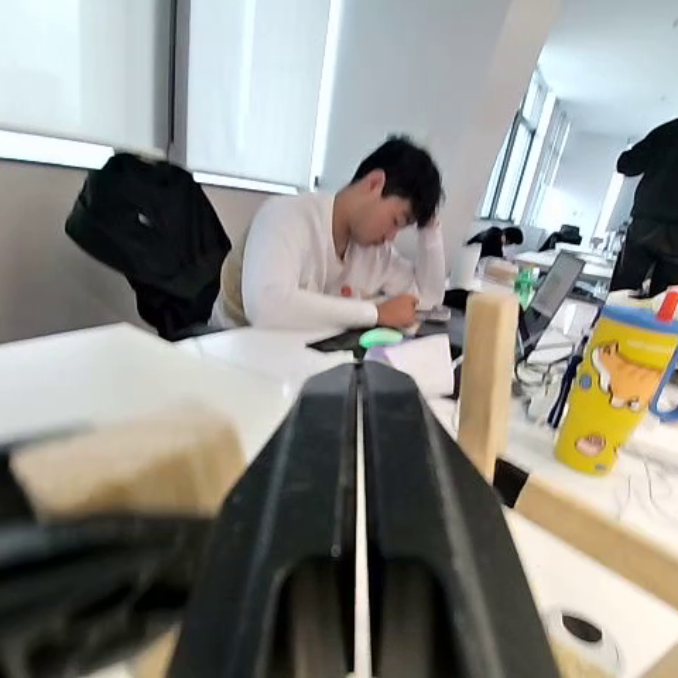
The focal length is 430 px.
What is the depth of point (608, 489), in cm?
51.5
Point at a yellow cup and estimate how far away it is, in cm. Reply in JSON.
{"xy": [634, 349], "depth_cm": 47.5}
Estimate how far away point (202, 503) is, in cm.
10.8
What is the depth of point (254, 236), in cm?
96.4
